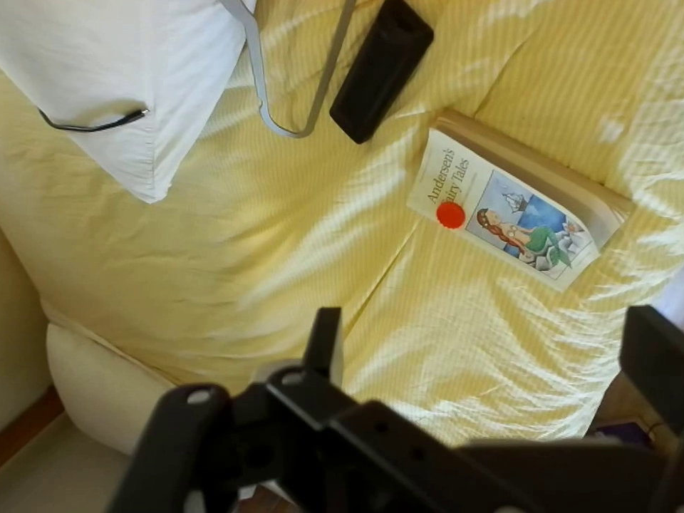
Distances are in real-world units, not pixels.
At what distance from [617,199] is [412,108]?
209mm

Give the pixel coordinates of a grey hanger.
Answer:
[257,65]

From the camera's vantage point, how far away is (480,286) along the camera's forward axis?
0.61 meters

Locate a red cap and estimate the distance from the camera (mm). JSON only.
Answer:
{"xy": [451, 215], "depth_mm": 556}

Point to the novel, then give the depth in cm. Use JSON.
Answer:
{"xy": [521, 207], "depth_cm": 49.6}

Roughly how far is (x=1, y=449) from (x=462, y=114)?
1.91 m

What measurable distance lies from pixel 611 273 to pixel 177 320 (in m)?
1.01

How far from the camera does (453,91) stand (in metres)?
0.46

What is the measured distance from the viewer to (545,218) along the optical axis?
487 millimetres

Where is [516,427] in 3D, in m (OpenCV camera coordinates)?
(0.254, 0.248, 0.738)

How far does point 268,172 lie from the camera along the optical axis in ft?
2.43

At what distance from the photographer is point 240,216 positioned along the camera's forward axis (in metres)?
0.85

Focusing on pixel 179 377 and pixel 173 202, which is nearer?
pixel 173 202

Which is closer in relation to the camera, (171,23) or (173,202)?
(171,23)

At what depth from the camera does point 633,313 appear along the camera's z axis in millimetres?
148

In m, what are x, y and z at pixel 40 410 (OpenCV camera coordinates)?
(-1.016, 0.521, 1.867)

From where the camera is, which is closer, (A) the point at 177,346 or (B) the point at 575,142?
(B) the point at 575,142

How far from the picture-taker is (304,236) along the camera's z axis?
74.2cm

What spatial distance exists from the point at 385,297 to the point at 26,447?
1628 millimetres

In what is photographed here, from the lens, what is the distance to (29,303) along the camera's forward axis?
1706mm
